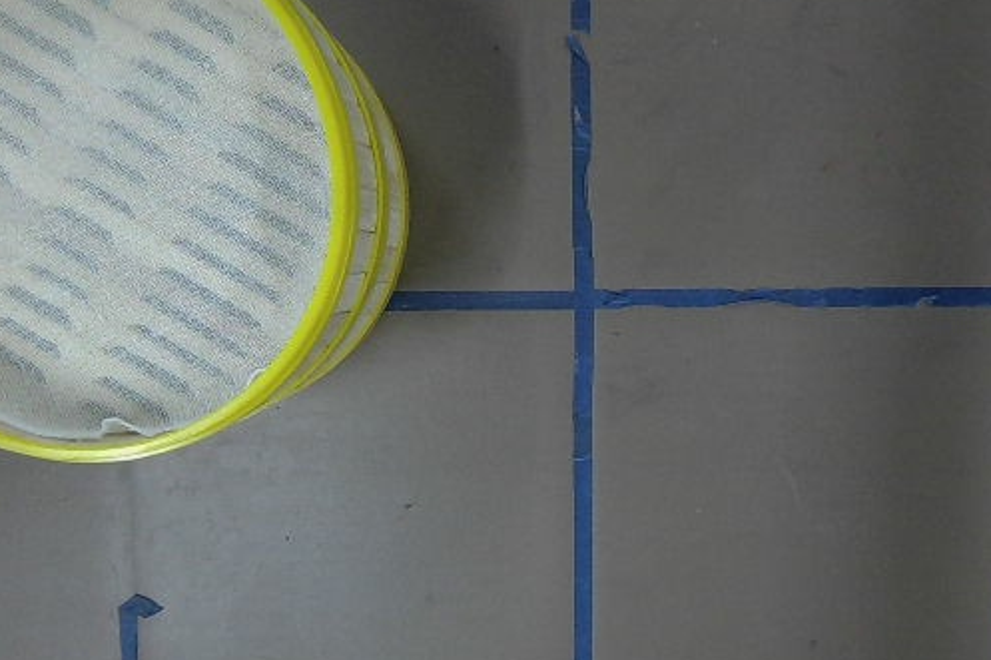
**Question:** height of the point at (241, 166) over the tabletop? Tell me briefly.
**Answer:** It's 8.7 cm up.

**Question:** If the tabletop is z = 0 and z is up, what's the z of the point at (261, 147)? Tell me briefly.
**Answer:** It's 8.8 cm up.

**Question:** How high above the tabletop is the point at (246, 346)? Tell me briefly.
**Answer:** Its height is 8.6 cm.

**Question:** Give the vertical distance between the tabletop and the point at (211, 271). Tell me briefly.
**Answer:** Its height is 8.7 cm.

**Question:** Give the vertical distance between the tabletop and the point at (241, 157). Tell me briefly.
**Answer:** Its height is 8.7 cm.

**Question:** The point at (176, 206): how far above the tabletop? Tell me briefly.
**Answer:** It's 8.7 cm up.

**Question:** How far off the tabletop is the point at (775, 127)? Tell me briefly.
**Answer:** It's 0.0 cm up.

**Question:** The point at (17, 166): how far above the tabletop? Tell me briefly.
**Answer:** Its height is 8.7 cm.

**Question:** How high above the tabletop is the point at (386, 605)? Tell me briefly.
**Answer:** Its height is 0.0 cm.

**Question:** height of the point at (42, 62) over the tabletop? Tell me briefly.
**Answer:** Its height is 8.7 cm.

